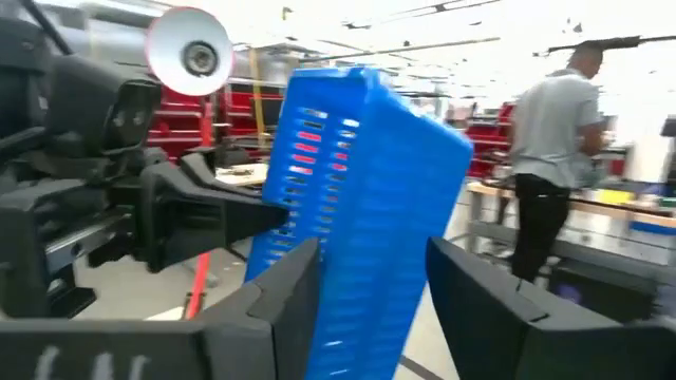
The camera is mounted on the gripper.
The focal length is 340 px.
1. farther from camera: the spot at pixel column 491, row 178 or the blue basket located at column 354, row 190? Answer in a sentence.
The spot at pixel column 491, row 178 is farther.
2. The spot at pixel column 542, row 296 — depth? Roughly is fine. Answer in a sentence.
Its depth is about 67 millimetres.
3. Which one is closer up, the spot at pixel column 520, row 224 or the spot at pixel column 566, row 106? Tell me briefly.
The spot at pixel column 566, row 106, I think.
4. Is the spot at pixel column 519, row 78 nearer the camera than the spot at pixel column 407, row 209, or is it the reverse? Answer in a sentence.
It looks like the spot at pixel column 407, row 209 is nearer.
5. How far from the camera would you say the spot at pixel column 56, row 245 is? Roughly is fine. Answer in a sentence.
The spot at pixel column 56, row 245 sits about 137 millimetres away.
6. The blue basket located at column 354, row 190 is how far from the spot at pixel column 542, row 296? Roughly is fine. Tell me briefly.
Roughly 65 millimetres.
7. How far do you reckon the spot at pixel column 566, row 106 is from the spot at pixel column 56, row 245? Roughly is fine. Answer in a sentence.
My estimate is 2040 millimetres.
